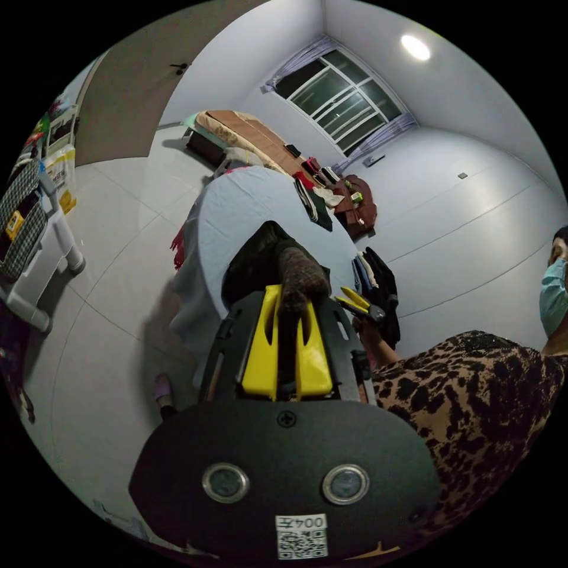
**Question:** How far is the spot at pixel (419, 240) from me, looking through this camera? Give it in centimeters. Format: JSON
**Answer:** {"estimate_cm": 116.2}

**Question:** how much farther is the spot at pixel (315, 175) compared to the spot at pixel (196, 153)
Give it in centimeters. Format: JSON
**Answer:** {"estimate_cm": 85.1}

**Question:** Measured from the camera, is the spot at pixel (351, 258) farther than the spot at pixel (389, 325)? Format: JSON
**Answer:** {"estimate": true}

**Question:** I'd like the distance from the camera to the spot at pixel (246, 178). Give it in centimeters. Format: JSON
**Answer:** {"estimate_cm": 62.4}

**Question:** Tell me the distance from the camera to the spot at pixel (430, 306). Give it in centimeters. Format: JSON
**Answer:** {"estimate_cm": 88.9}

